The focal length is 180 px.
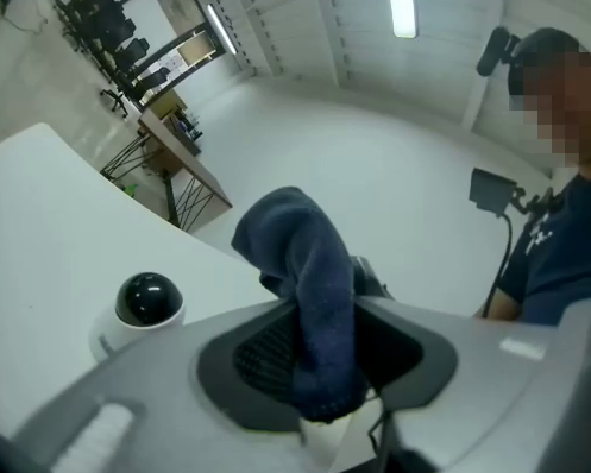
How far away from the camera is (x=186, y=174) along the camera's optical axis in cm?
224.3

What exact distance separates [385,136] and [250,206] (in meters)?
1.373

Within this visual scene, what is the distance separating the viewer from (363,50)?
1.290m

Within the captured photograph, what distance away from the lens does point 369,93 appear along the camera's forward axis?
1.681m

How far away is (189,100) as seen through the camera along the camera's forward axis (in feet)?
10.884

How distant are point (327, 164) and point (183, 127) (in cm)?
228.8

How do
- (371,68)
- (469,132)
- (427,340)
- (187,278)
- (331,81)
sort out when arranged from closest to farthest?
(427,340) < (187,278) < (469,132) < (371,68) < (331,81)

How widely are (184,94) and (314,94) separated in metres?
3.445

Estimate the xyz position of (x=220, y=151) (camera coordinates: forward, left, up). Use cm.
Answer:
(211.5, 100.1, 107.7)

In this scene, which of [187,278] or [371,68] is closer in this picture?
[187,278]

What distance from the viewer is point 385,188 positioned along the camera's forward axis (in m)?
1.150

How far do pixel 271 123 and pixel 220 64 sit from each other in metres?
3.308

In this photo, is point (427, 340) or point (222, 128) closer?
point (427, 340)

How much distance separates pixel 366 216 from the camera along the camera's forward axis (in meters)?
1.124

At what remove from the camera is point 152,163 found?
2.133 m

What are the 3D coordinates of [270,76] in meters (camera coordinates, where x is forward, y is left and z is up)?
(2.953, 0.635, 3.370)

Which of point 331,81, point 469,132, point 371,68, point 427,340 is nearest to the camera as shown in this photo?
point 427,340

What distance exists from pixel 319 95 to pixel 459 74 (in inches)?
67.78

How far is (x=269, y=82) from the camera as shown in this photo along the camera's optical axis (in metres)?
2.789

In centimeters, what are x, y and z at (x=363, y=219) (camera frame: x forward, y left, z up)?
(112.7, -44.7, 10.8)

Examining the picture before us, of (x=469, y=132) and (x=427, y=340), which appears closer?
(x=427, y=340)

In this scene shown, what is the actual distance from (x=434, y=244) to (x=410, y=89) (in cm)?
172.5

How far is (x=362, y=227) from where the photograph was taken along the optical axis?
3.637ft
